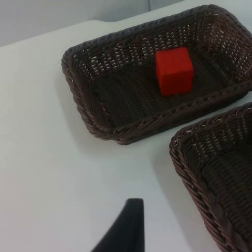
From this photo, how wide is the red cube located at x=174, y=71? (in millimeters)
58 millimeters wide.
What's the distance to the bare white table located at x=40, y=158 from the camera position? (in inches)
Maybe 18.9 inches.
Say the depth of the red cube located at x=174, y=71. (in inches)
Roughly 18.6 inches.
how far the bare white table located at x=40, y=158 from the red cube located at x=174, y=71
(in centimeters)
Roughly 23.7 centimeters in a straight line.
